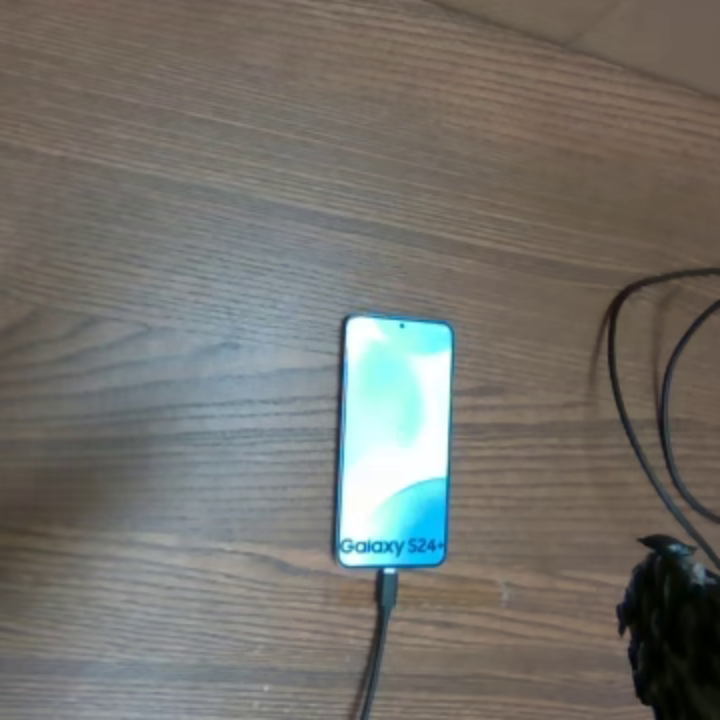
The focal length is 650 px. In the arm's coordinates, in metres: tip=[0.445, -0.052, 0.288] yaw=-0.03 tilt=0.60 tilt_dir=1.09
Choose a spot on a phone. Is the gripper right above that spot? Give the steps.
Phone: pixel (399, 349)
Going straight down, the gripper lands at: (129, 455)
Offset right in the image ≈ 0.165 m
Offset up in the image ≈ 0.067 m
Image right, in the arm's axes = (cos(yaw), sin(yaw)) = (cos(-0.03), sin(-0.03)) = (1.000, -0.030)
Image up, in the arm's axes = (-sin(yaw), cos(yaw)) = (0.030, 1.000)
Move = offset right · image right + offset up · image up = 0.165 · (1.000, -0.030) + 0.067 · (0.030, 1.000) = (0.167, 0.062) m
New position = tip + move = (0.445, -0.052) + (0.167, 0.062) = (0.612, 0.010) m
Distance to move = √(0.167² + 0.062²) = 0.178 m
Lined up (within 0.02 m)? 0.178 ≥ 0.02, so no
